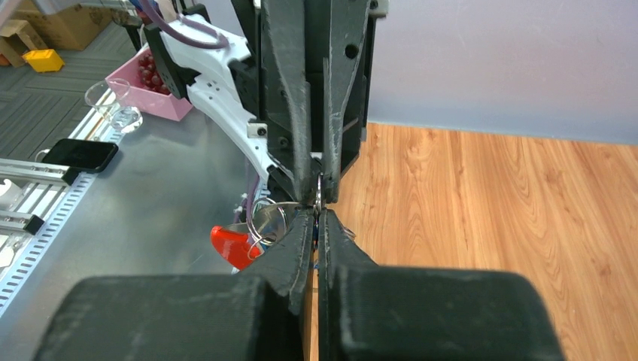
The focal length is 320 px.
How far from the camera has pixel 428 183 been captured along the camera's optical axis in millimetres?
620

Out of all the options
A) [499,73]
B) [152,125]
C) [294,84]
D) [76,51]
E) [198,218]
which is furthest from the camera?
[76,51]

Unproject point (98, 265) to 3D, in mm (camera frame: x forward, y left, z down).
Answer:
(539, 367, 146)

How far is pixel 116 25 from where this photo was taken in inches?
100.85

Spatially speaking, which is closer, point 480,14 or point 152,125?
point 480,14

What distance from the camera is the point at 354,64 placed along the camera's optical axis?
0.535 ft

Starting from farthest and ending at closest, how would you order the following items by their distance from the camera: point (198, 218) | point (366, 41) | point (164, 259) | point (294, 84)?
point (198, 218), point (164, 259), point (366, 41), point (294, 84)

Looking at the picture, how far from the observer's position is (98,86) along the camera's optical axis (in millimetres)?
722

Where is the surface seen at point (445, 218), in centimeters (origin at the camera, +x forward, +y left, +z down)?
(57.5, -23.2, 7.1)

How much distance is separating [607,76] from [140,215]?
913 mm

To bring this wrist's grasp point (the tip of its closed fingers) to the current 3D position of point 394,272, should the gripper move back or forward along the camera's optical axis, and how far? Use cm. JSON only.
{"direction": "back", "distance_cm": 11.5}

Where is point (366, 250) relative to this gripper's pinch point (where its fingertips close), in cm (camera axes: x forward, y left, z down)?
(39.5, -9.1, 10.4)

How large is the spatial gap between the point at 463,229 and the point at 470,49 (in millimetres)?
338

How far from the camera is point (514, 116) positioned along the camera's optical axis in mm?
705

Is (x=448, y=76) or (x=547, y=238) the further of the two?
(x=448, y=76)

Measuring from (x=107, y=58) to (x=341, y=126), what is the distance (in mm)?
2741

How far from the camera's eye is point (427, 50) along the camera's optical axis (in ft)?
2.039

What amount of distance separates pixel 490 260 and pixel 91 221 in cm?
70.5

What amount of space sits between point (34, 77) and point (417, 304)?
298.3 cm

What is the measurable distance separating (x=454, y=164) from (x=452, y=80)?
0.176m

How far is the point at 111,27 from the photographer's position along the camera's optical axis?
2.543 m

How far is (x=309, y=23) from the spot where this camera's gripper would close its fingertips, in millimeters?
106

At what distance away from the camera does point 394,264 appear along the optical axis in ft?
1.737

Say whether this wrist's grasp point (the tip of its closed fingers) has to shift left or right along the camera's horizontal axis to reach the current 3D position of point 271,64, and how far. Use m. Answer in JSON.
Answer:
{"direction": "left", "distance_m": 0.020}

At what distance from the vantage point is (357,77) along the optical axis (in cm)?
18.1

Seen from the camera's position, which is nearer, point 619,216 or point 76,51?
point 619,216

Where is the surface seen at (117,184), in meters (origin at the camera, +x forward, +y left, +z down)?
(0.637, 0.394, 0.012)
